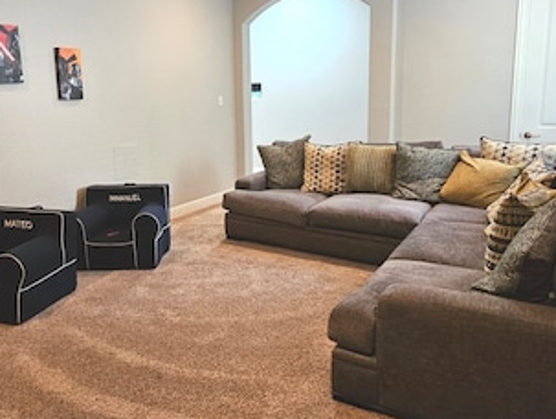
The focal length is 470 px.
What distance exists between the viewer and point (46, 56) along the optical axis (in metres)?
3.50

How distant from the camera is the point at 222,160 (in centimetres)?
593

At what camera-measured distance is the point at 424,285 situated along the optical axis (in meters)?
2.13

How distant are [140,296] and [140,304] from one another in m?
0.12

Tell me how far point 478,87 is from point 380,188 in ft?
5.07

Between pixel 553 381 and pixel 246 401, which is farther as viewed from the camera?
pixel 246 401

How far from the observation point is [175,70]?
16.1 feet

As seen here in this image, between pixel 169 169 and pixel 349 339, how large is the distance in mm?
3388

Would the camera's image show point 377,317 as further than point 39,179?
No

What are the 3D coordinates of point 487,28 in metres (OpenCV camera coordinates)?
(1.92, -1.73, 4.68)

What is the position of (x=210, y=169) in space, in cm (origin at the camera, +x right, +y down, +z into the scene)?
(-87, -50, 572)

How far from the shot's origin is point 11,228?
318 cm

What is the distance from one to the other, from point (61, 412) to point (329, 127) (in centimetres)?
589

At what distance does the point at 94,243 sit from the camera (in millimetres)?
3662

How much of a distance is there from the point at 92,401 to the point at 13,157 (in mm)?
2146

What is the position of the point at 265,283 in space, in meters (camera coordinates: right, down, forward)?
(-0.13, 0.51, 3.46)

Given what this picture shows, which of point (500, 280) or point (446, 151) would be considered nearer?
point (500, 280)

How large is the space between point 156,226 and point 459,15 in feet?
11.6

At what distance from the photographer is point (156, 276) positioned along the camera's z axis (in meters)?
3.59

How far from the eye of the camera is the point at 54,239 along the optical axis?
3.11 meters

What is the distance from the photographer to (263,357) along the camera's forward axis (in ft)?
8.37

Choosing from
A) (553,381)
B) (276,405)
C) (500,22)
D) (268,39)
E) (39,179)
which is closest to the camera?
(553,381)

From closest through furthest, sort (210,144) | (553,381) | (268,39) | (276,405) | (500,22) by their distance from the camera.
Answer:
(553,381), (276,405), (500,22), (210,144), (268,39)
